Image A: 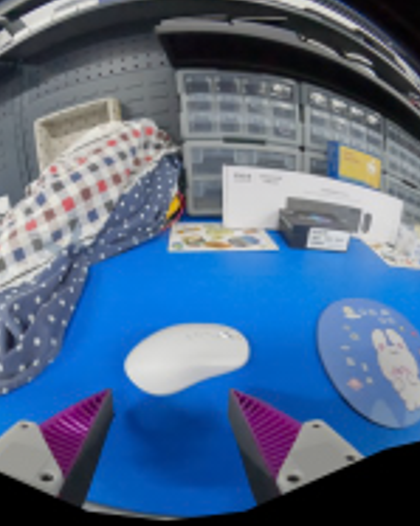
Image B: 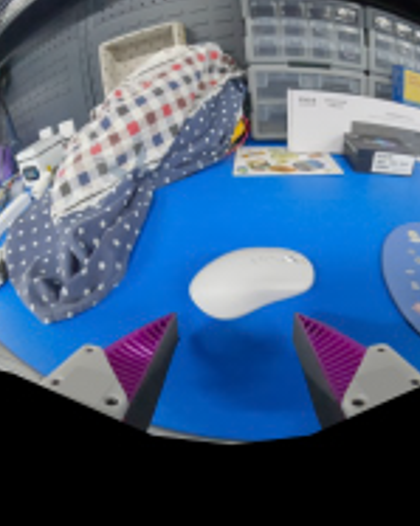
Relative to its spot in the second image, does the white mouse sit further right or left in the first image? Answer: Left.
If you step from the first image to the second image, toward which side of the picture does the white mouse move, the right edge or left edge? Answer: Right edge.
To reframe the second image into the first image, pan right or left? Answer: Right.
